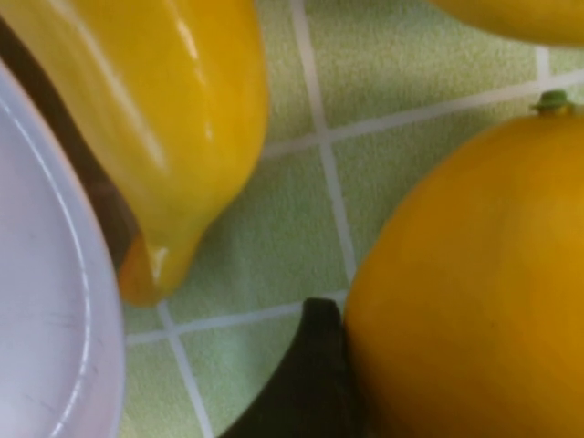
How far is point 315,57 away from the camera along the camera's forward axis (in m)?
0.11

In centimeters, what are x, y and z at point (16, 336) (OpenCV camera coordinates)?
(-6.6, 2.7, 13.4)

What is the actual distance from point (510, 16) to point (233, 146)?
0.157 feet

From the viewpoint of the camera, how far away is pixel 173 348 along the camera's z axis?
13.7 cm

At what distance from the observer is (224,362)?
0.453 ft

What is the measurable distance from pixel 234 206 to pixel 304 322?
0.118ft

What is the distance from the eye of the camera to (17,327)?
5.25 inches

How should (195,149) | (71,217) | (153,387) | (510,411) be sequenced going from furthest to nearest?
(153,387), (71,217), (195,149), (510,411)

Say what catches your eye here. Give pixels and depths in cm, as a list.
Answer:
- pink plate [45,302]: 13.0 cm
- yellow banana [156,119]: 9.1 cm

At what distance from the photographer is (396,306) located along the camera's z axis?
84 mm

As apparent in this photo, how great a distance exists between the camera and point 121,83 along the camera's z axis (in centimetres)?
8.9

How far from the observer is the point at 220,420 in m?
0.14

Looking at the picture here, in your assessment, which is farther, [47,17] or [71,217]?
[71,217]

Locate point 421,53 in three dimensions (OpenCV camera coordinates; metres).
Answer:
(0.026, -0.035, 0.111)

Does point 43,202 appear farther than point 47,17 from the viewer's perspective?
Yes

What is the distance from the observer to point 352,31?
11.0cm

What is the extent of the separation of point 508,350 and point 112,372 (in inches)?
3.49
